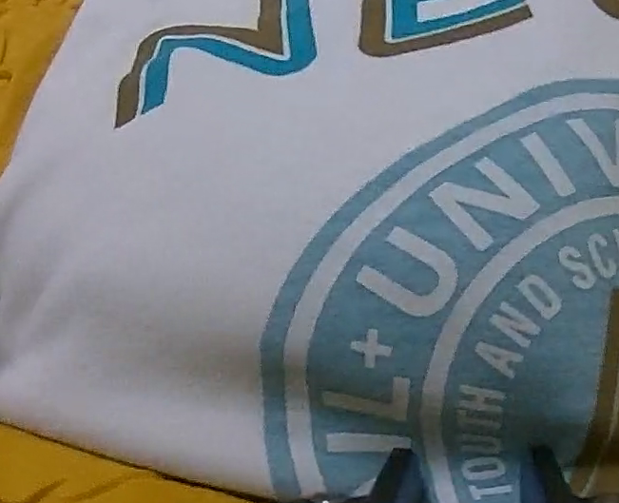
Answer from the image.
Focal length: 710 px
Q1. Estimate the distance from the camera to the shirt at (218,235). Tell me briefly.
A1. Approximately 0.159 m.

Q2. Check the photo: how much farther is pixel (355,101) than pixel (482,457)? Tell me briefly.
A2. By about 0.050 m.

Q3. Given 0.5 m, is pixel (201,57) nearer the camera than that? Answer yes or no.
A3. yes

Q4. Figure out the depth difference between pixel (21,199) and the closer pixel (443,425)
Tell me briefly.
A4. By about 0.074 m.

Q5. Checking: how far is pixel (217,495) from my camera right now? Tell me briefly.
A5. Around 0.149 m.

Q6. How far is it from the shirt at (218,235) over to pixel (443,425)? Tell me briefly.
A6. Looks like 0.066 m.

